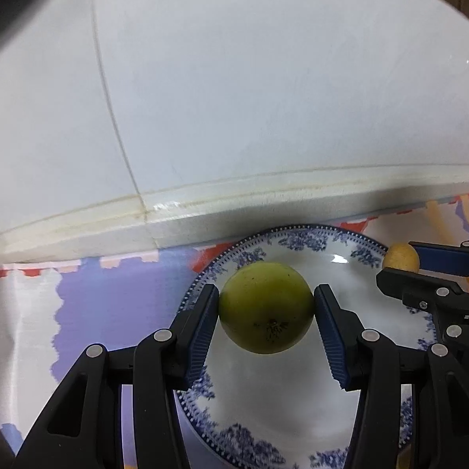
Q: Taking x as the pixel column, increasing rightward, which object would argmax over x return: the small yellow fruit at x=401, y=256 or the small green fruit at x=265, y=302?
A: the small yellow fruit
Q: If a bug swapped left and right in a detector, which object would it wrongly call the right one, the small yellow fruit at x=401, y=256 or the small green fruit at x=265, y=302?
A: the small green fruit
